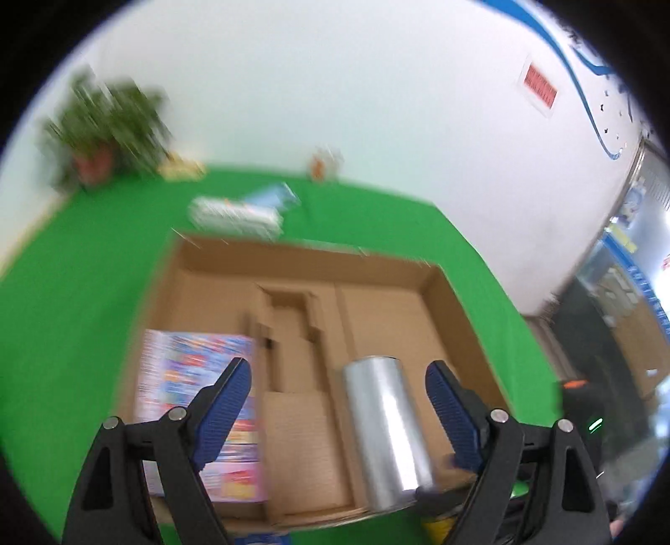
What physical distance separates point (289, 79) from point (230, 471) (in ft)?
2.960

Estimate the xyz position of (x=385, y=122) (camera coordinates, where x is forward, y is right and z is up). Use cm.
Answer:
(72.0, 16.5, 55.2)

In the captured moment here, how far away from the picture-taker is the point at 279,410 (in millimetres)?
221

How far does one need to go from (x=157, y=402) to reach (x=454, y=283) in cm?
61.1

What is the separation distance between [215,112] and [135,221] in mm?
469

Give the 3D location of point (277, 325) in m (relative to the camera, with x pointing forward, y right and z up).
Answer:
(0.304, -0.070, -0.044)

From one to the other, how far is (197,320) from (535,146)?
4.410 ft

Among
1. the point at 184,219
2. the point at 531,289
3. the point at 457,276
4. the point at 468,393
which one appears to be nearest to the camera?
the point at 468,393

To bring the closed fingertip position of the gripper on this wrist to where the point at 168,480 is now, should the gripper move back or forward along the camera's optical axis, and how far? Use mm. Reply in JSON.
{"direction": "back", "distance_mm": 87}

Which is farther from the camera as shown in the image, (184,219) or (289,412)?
(184,219)

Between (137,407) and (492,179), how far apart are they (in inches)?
49.41

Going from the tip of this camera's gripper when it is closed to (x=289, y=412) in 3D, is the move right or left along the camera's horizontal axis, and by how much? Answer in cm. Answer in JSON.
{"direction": "left", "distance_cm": 4.3}

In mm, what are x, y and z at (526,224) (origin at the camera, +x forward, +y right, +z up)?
(1067, 1012, 345)

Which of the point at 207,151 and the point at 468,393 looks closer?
the point at 468,393

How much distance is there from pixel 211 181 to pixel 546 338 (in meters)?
2.500

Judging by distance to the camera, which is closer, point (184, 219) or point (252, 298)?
point (252, 298)

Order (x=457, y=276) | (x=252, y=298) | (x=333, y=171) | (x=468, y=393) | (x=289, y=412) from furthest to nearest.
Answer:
(x=333, y=171)
(x=457, y=276)
(x=252, y=298)
(x=289, y=412)
(x=468, y=393)

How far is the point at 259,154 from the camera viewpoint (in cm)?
75.7

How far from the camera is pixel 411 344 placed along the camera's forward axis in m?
0.384

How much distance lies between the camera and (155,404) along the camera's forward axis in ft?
0.610

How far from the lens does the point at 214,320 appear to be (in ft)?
1.019

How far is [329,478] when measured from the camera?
0.608 feet

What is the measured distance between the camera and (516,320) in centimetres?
54.6

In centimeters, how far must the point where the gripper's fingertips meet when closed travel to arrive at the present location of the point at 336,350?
21.6

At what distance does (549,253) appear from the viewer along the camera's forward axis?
4.104 ft

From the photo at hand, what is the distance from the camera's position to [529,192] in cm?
93.1

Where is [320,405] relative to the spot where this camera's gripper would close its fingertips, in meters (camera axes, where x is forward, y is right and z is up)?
(0.106, -0.014, -0.079)
